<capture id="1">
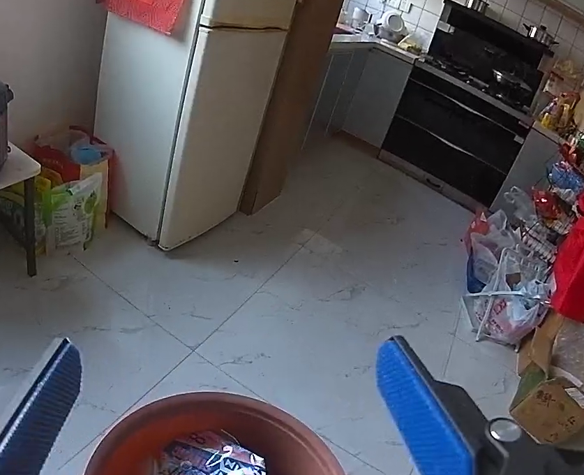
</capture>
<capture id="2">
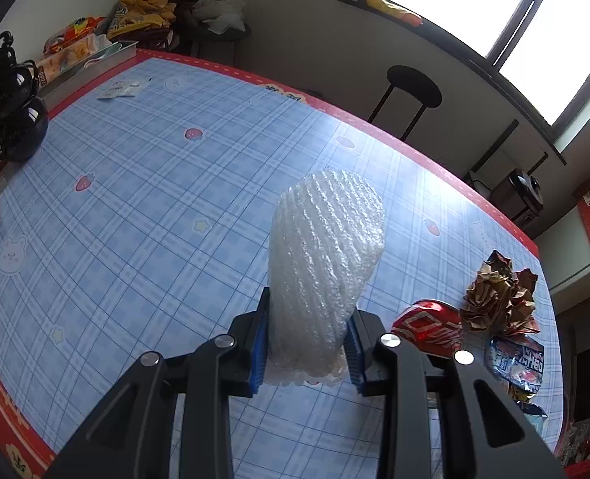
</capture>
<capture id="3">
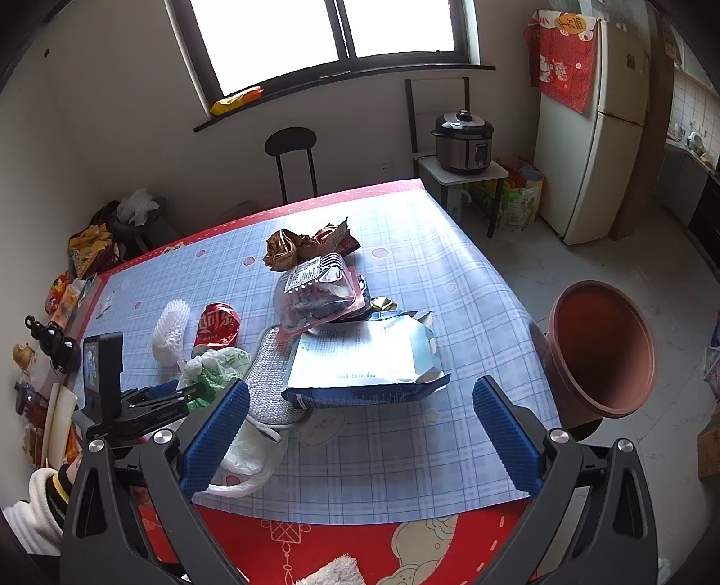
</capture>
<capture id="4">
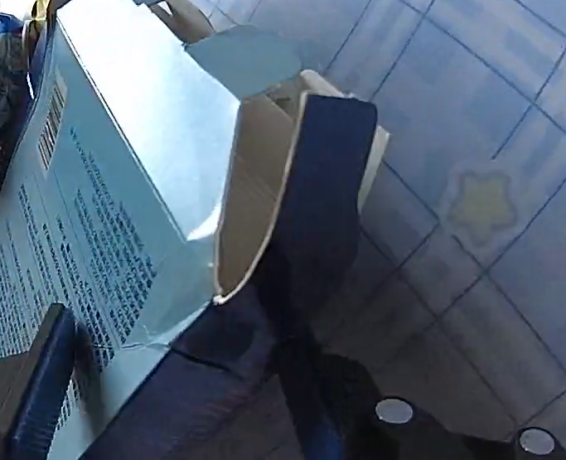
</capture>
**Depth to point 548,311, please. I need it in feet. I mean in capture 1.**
5.6 feet

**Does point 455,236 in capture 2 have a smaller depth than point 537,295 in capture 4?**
no

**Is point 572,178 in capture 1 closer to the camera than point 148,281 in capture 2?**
no

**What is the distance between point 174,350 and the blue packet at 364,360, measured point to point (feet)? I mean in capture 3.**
1.1 feet

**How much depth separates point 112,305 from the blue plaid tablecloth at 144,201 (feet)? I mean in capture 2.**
0.2 feet

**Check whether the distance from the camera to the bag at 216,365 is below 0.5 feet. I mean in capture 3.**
no

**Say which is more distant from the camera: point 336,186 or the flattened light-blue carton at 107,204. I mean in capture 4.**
the flattened light-blue carton at 107,204

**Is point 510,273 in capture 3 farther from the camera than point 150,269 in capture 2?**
yes

